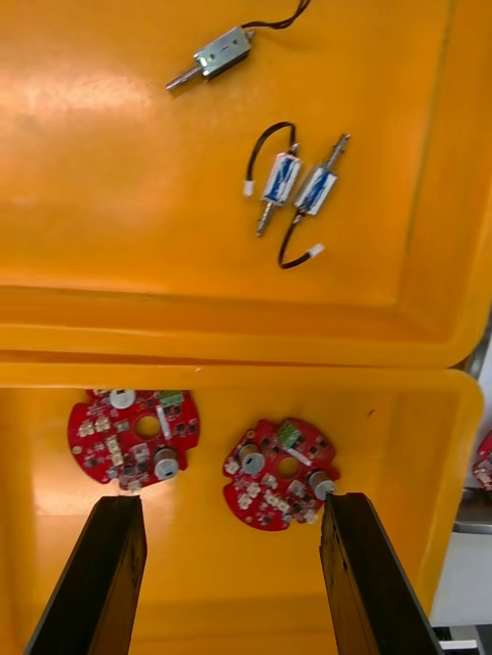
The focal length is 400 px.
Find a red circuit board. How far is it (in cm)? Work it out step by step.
Location: (274, 496)
Edge pixels: (250, 525), (307, 423)
Size in pixels = sqrt((307 - 250)^2 + (525 - 423)^2) = 117 px
Real size: about 9.1 cm
Distance = focal length * real size / size in pixels = 400 * 9.1 / 117 = 31.1 cm
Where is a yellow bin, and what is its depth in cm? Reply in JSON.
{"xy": [412, 446], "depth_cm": 28.8}
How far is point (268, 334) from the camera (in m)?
0.222
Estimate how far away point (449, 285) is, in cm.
23.7
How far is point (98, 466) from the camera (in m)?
0.283
